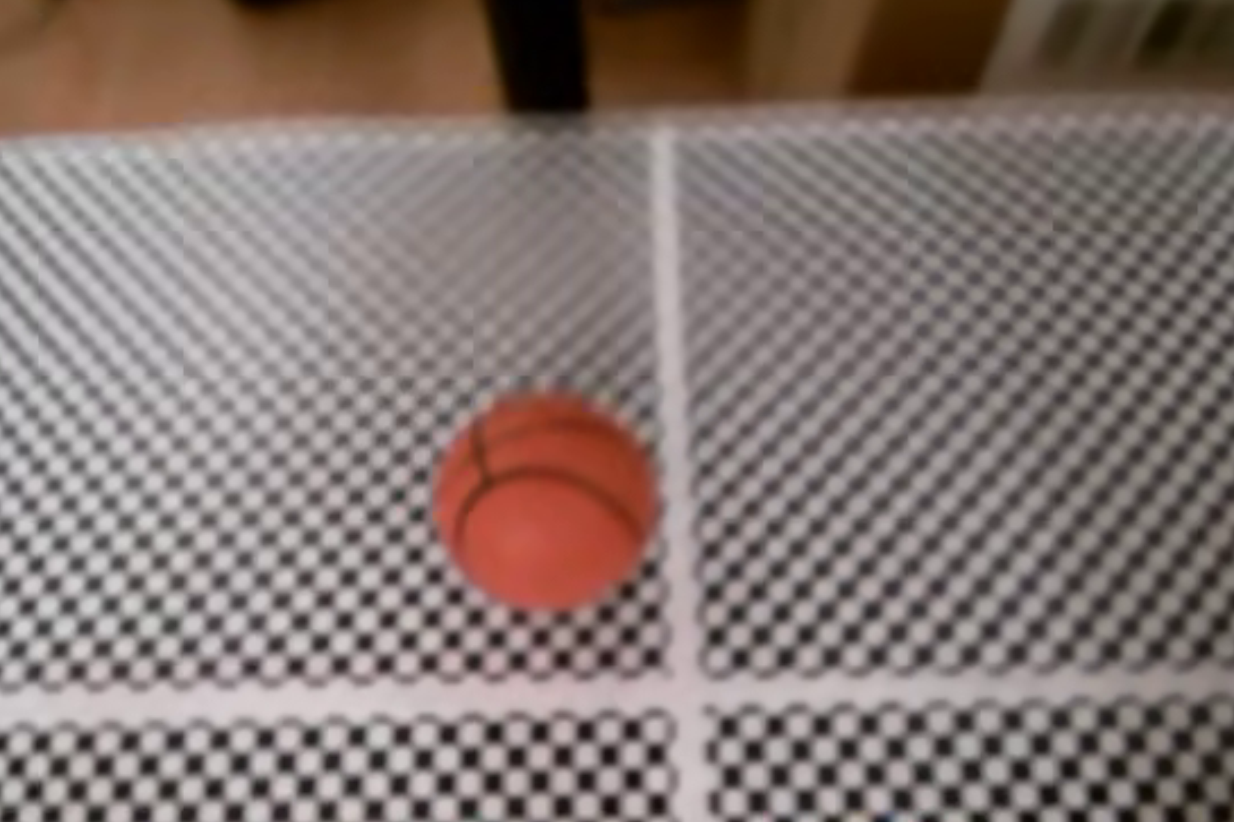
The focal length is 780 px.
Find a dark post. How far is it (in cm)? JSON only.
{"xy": [535, 21], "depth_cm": 26.2}
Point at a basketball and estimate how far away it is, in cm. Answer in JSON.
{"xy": [549, 497], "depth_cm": 18.6}
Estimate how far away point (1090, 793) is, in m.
0.218
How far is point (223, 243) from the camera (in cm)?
27.5
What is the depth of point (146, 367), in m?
0.261
